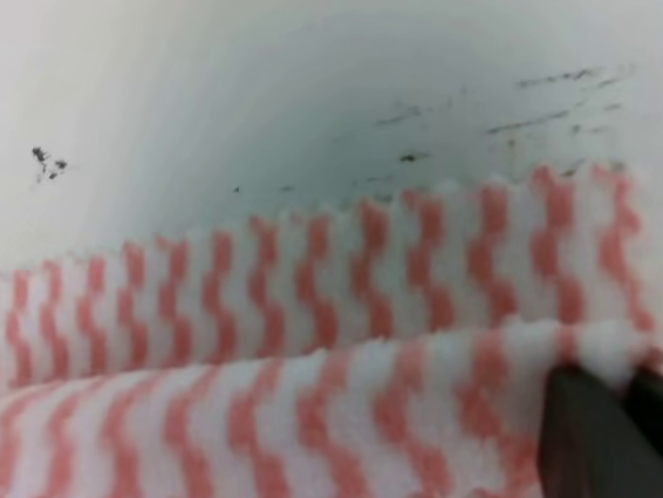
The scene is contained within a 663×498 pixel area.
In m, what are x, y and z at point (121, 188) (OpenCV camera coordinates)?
(-0.063, -0.018, 0.213)

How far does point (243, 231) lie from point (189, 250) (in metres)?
0.016

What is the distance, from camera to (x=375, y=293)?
0.533 feet

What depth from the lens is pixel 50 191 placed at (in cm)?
22.4

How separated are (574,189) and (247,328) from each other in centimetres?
8.2

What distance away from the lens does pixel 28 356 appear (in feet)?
0.673

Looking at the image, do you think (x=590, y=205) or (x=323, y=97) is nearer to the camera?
(x=590, y=205)

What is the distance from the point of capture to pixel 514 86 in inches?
6.71

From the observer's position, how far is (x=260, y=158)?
0.641 ft

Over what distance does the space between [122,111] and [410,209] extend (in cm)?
10.3

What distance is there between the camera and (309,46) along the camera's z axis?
19.5cm

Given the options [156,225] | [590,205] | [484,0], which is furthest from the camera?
[156,225]

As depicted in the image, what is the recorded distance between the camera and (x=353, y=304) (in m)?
0.164

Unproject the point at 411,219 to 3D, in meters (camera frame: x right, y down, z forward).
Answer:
(0.018, -0.007, 0.163)

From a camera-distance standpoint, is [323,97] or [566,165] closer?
[566,165]

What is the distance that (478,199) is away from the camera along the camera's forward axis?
15.7 centimetres

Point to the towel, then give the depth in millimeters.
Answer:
(308, 275), 171 millimeters

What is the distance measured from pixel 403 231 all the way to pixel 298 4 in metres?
0.077
